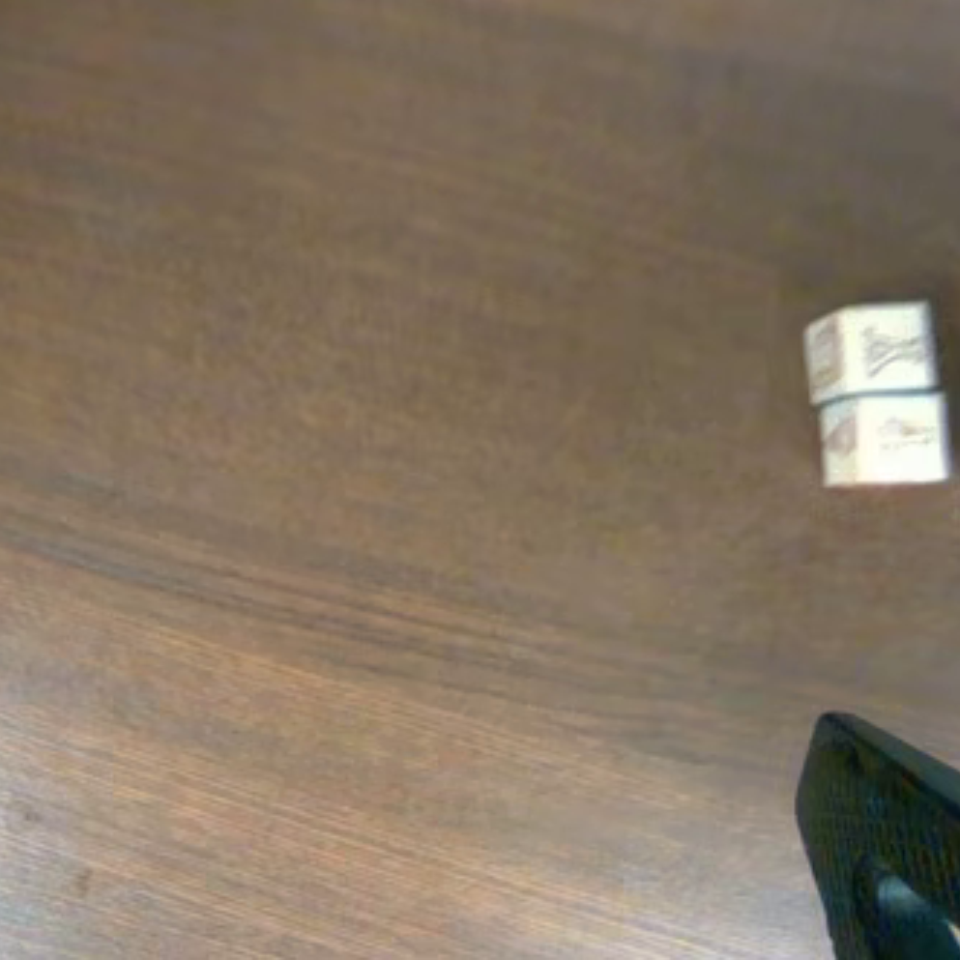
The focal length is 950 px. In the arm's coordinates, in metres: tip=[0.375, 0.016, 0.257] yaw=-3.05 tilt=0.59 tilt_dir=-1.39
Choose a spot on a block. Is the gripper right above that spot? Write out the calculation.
Block: at (883, 427)
Spot straight below the gripper: (387, 620)
Offset right in the image ≈ 0.173 m
Offset up in the image ≈ 0.068 m
Image right, in the arm's axes = (cos(yaw), sin(yaw)) = (cos(-3.05), sin(-3.05)) = (-0.996, -0.091)
Image up, in the arm's axes = (-sin(yaw), cos(yaw)) = (0.091, -0.996)
Move = offset right × image right + offset up × image up = 0.173 × (-0.996, -0.091) + 0.068 × (0.091, -0.996) = (-0.166, -0.083) m
Target = tip + move = (0.375, 0.016) + (-0.166, -0.083) = (0.209, -0.067) m
Length of the move = √((-0.166)² + (-0.083)²) = 0.186 m
Lined up (within 0.02 m)? 0.186 ≥ 0.02, so no
